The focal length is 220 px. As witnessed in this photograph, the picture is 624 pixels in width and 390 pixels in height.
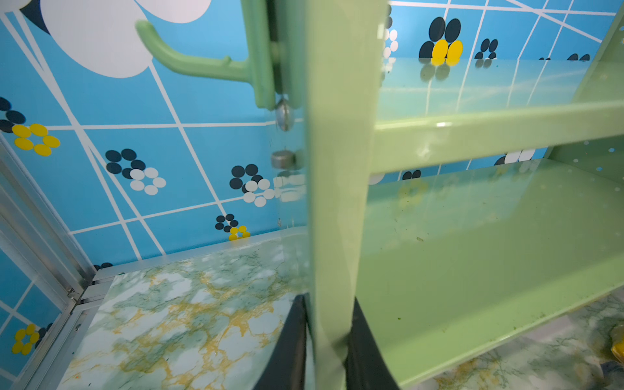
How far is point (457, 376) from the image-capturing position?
0.238 meters

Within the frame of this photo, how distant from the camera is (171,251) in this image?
1.266ft

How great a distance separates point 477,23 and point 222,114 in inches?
17.73

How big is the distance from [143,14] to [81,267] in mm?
350

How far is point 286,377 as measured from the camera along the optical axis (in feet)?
0.163

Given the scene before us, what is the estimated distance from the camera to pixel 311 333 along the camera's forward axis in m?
0.068

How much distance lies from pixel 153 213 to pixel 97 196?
0.068m

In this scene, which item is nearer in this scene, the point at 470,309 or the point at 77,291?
the point at 470,309

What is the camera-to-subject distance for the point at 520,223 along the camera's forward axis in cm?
25.1

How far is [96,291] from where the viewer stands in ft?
1.047

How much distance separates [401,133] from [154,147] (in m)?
0.362

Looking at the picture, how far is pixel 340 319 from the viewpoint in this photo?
0.211ft

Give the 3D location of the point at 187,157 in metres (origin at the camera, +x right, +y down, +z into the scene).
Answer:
(-0.208, -0.034, 0.327)

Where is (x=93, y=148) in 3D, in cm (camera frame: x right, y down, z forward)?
(-30.2, -3.9, 28.3)

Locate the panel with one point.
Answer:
(338, 168)

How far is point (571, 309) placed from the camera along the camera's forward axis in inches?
6.93

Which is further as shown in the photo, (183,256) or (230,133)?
(183,256)

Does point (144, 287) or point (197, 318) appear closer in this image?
point (197, 318)
